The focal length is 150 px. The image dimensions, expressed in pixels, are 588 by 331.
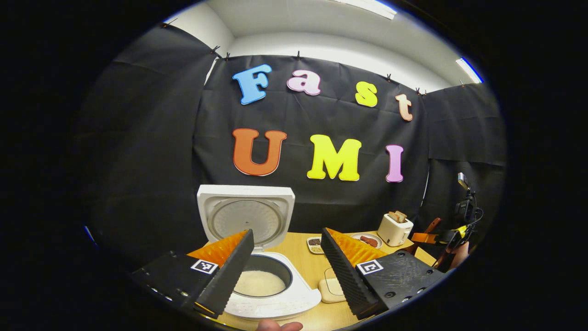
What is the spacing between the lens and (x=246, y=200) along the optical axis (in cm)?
30.0

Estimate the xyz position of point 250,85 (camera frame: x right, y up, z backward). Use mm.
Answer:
(-269, 581, -771)

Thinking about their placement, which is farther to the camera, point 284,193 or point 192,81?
point 192,81

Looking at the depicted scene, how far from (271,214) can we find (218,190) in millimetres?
142

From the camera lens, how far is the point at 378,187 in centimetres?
83.1

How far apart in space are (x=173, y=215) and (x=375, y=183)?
1212mm

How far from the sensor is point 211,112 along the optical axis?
74.4 centimetres

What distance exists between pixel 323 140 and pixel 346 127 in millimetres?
177

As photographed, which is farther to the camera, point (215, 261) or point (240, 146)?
point (240, 146)

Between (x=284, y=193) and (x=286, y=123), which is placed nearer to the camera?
(x=284, y=193)

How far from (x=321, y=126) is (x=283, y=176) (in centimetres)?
39.6

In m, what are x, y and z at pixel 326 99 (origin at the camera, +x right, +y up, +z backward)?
(0.209, 0.470, -0.803)

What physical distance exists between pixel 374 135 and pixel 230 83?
103.1 cm

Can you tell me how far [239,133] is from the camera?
0.783 m

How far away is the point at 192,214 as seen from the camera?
2.245ft

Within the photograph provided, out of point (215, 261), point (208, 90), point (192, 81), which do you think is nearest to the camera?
point (215, 261)

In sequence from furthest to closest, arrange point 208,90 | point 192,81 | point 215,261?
point 208,90 > point 192,81 > point 215,261

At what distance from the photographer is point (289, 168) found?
2.659 feet

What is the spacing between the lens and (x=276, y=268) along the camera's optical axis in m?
0.320

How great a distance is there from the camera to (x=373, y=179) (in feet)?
2.740

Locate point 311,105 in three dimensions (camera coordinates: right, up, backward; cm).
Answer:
(11.2, 41.1, -80.4)

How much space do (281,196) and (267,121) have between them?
2.019ft

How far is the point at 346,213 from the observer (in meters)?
0.829
